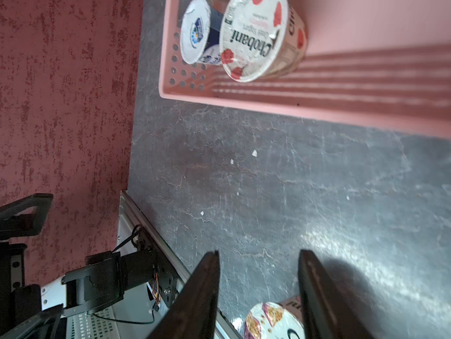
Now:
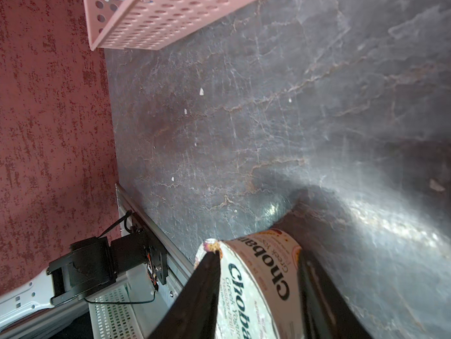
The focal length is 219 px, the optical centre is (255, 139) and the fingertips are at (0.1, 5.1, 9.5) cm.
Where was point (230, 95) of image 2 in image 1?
[287, 169]
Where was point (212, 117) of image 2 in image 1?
[262, 179]
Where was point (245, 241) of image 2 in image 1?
[295, 305]
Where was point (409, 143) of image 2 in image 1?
[448, 269]
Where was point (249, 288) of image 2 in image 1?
out of view
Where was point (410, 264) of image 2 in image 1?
out of view
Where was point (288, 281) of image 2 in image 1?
out of view
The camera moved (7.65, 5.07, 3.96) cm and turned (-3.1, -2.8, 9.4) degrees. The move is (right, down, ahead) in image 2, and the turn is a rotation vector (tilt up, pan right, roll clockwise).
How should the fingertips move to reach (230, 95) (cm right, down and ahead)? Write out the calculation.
Match in image 1: (287, 169)
Lens distortion: small
Without the rotation = (287, 169) rotated by (3.1, 2.8, -9.4) degrees = (301, 151)
Parallax in x = 301 − 230 = 71 px
Pixels from centre = 301 − 255 = 46 px
Depth = (focal length × move right − pixels from centre × move ahead) ÷ parallax = (219 × 7.65 − 46 × 3.96) ÷ 71 = (1675.35 − 182.16) ÷ 71 = 1493.19 ÷ 71 = 21.0 cm
Right of the camera ≈ -2.3 cm
Down from the camera ≈ -4.0 cm
From the fingertips = (right, down, depth) − fingertips = (-2.3, -4.0, 21.0) − (0.1, 5.1, 9.5) = (-2.4, -9.1, 11.5) cm
If I closed now, would that point be between the fingertips? no
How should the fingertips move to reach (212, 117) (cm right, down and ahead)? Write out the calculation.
Match in image 1: (262, 179)
Lens distortion: small
Without the rotation = (262, 179) rotated by (3.1, 2.8, -9.4) degrees = (278, 164)
Parallax in x = 278 − 212 = 66 px
Pixels from centre = 278 − 255 = 23 px
Depth = (focal length × move right − pixels from centre × move ahead) ÷ parallax = (219 × 7.65 − 23 × 3.96) ÷ 66 = (1675.35 − 91.08) ÷ 66 = 1584.27 ÷ 66 = 24.0 cm
Right of the camera ≈ -4.7 cm
Down from the camera ≈ -2.2 cm
From the fingertips = (right, down, depth) − fingertips = (-4.7, -2.2, 24.0) − (0.1, 5.1, 9.5) = (-4.8, -7.3, 14.5) cm
If I closed now, would that point be between the fingertips? no
